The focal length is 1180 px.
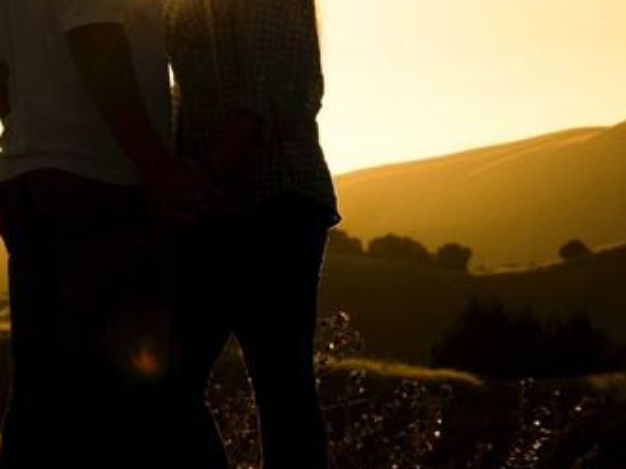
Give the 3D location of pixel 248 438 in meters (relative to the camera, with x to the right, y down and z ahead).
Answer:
(-0.30, 0.91, 5.42)

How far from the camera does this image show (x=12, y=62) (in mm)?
2873

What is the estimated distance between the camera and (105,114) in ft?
8.82

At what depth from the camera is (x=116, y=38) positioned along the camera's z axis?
2.69 meters

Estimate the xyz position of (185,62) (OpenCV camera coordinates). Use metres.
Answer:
(-0.36, -0.49, 3.31)

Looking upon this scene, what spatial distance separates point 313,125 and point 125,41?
0.80 metres

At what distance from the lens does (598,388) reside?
30306 mm

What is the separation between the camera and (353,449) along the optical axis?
536 centimetres

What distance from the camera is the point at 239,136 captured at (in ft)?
10.2

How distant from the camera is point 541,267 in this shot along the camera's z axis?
206ft

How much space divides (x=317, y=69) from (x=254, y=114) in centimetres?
35

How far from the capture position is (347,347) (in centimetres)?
529

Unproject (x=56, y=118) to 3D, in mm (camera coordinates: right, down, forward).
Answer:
(-618, -280, 2780)

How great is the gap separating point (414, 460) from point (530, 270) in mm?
57498

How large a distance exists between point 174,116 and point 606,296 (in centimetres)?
5719

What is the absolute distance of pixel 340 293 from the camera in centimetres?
5854
